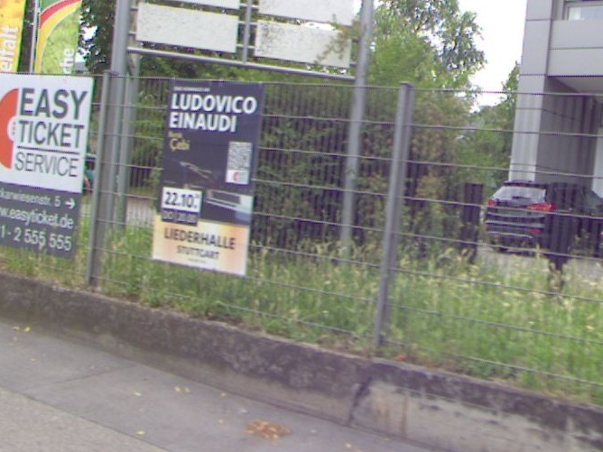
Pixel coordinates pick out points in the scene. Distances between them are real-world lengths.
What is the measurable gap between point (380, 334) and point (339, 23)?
3.50 metres

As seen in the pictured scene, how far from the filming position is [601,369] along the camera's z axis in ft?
16.1

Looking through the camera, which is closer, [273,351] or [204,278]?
[273,351]

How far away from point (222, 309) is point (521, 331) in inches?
77.0

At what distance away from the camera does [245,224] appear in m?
5.75

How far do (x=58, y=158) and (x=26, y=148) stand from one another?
39 cm

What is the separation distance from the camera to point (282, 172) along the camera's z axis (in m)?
7.98

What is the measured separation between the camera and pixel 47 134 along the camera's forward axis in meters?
6.93

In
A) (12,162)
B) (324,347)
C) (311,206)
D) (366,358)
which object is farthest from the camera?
(311,206)

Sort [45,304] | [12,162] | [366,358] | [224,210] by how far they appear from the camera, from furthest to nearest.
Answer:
[12,162] → [45,304] → [224,210] → [366,358]

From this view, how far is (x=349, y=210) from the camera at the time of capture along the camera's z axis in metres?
7.76

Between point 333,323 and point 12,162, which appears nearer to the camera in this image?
point 333,323

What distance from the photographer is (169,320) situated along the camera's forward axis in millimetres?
5857

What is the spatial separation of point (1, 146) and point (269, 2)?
2450mm

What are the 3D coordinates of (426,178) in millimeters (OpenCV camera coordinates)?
(1263, -459, 8841)

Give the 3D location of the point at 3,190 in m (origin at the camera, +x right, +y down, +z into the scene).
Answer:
(-2.32, -0.27, 7.25)

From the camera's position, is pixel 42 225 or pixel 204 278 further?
pixel 42 225

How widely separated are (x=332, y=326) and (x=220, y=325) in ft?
2.34

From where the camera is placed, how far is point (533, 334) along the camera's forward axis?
543 cm

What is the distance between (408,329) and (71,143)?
3090 millimetres

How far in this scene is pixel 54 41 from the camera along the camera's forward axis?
30.5 metres

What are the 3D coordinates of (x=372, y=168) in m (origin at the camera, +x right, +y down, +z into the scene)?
(0.65, -0.50, 8.00)

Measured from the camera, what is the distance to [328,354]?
511 cm
